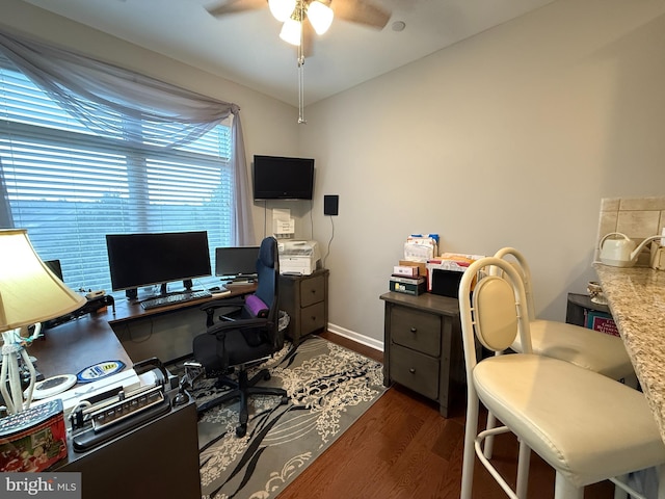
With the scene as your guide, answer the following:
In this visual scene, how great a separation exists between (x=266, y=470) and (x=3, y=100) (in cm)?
267

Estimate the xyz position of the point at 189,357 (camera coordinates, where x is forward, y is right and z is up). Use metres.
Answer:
(2.56, -1.37, -1.03)

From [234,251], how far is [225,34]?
5.62ft

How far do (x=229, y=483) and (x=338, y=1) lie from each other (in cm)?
269

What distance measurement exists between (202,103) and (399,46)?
1.74m

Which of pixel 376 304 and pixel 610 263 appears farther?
pixel 376 304

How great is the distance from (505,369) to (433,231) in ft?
5.02

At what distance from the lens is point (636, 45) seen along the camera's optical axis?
1.46 metres

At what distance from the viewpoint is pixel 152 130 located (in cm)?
220

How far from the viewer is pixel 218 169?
8.79 feet

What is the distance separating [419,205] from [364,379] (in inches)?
61.1

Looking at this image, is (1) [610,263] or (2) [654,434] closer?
(2) [654,434]

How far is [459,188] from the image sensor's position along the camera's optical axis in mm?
2129

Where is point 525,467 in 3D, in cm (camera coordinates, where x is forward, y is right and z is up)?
(106, 76, -86)

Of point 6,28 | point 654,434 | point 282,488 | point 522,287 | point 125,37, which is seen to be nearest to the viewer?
point 654,434

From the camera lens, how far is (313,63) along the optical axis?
7.55 ft

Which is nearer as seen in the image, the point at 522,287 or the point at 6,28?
the point at 522,287

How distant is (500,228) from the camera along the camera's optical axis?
1.97m

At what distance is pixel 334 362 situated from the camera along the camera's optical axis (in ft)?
8.03

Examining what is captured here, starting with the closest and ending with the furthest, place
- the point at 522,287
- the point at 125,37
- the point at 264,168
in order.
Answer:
1. the point at 522,287
2. the point at 125,37
3. the point at 264,168

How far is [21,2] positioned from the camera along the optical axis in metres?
1.64

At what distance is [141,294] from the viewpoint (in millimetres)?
2191

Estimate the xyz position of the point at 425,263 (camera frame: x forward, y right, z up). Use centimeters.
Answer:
(217, 76, -11)
